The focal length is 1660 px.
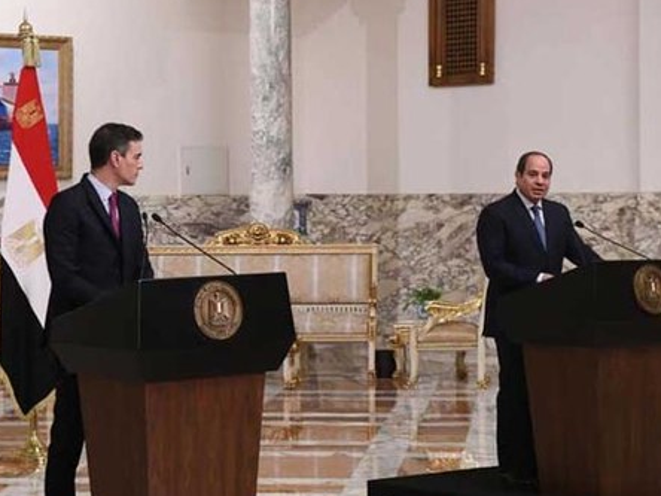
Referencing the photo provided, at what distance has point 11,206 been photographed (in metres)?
8.13

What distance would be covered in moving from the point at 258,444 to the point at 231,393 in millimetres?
199

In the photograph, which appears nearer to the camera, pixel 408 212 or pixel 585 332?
pixel 585 332

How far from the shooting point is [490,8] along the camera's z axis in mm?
14505

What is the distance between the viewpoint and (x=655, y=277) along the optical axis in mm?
6655

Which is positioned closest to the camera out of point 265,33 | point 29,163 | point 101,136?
point 101,136

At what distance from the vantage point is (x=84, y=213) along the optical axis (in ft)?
19.2

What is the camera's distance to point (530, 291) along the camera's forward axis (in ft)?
21.9

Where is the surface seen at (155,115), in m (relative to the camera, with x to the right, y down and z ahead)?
(-1.60, -1.21, 15.17)

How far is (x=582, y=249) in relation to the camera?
7.26 m

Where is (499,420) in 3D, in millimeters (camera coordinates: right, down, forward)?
(746, 762, 7323)

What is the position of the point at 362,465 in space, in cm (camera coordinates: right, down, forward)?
(16, 111, 845)

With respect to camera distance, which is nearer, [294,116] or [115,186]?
[115,186]

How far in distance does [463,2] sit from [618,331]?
28.0 feet

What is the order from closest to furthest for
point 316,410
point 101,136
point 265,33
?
point 101,136
point 316,410
point 265,33

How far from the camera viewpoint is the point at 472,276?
48.1 feet

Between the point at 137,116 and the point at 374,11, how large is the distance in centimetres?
237

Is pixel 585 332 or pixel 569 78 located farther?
pixel 569 78

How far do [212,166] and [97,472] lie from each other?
398 inches

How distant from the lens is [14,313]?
7.79 meters

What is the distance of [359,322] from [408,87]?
3071 millimetres

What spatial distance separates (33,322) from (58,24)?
24.3 feet

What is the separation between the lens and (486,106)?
14.6 meters
